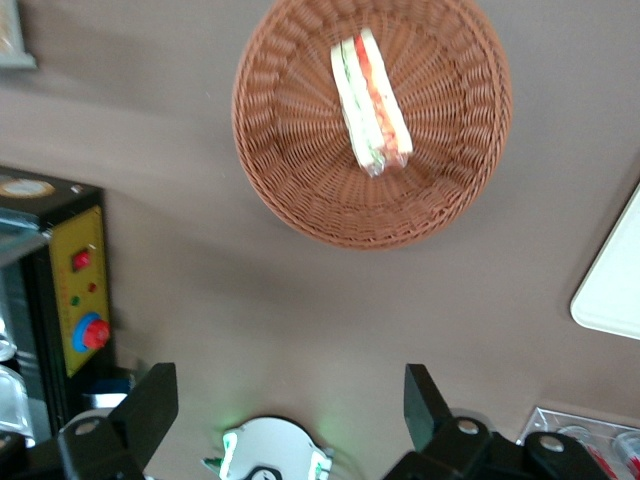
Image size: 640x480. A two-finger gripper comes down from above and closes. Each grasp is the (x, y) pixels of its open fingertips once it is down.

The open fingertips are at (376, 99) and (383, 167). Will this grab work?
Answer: No

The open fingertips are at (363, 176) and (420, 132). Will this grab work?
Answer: Yes

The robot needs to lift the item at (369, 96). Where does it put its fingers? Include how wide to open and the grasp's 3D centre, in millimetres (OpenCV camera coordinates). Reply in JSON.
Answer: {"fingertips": [[350, 150], [410, 117]], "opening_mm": 63, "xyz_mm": [54, -105, 369]}

